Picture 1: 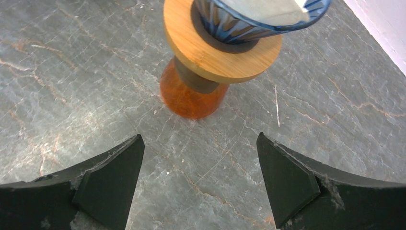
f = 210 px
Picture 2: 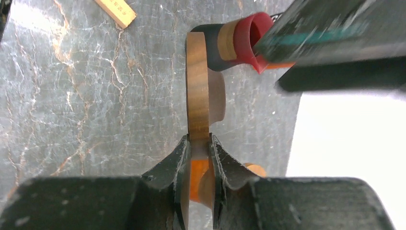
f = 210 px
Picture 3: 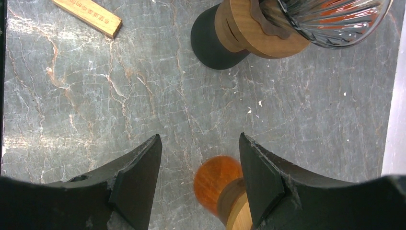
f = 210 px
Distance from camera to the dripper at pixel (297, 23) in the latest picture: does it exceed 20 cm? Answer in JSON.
{"value": false}

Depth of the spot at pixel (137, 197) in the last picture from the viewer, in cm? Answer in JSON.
{"value_cm": 9}

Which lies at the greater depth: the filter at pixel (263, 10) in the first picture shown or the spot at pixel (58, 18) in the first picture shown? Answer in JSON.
{"value": "spot at pixel (58, 18) in the first picture shown"}

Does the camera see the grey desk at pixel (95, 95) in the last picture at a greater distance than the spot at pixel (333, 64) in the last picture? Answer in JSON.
{"value": false}

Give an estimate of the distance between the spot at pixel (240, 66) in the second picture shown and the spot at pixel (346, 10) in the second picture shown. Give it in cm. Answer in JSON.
{"value_cm": 40}

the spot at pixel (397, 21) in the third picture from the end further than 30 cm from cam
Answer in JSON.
{"value": true}

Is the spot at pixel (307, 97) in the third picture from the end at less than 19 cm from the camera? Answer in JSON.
{"value": false}

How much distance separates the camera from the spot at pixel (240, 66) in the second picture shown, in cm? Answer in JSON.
{"value_cm": 47}

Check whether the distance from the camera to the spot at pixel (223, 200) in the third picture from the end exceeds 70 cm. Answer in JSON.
{"value": false}

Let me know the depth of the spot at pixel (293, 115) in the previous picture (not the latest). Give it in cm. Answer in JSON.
{"value_cm": 66}

